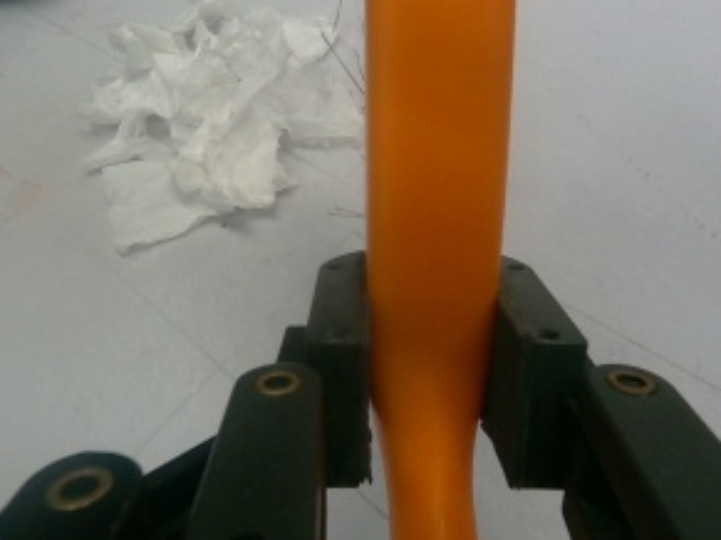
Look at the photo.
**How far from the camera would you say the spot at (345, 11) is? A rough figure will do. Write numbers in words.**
thirty-one centimetres

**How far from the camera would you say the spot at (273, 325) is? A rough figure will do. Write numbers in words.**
twenty centimetres

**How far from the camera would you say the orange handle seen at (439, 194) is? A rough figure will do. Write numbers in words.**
eight centimetres

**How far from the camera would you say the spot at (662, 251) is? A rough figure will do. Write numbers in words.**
nineteen centimetres

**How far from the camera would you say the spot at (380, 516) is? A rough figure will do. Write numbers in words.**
sixteen centimetres

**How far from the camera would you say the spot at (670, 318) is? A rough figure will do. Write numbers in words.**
eighteen centimetres

